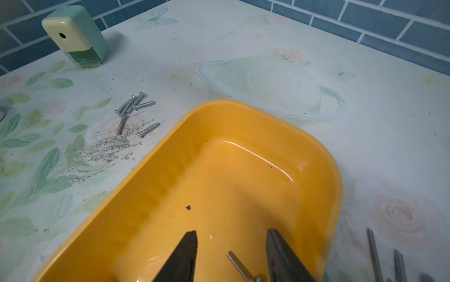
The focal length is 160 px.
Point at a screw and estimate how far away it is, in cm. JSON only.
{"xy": [141, 134], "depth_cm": 24.4}
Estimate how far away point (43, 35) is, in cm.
38.3
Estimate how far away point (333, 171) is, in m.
0.15
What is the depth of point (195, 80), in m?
0.31
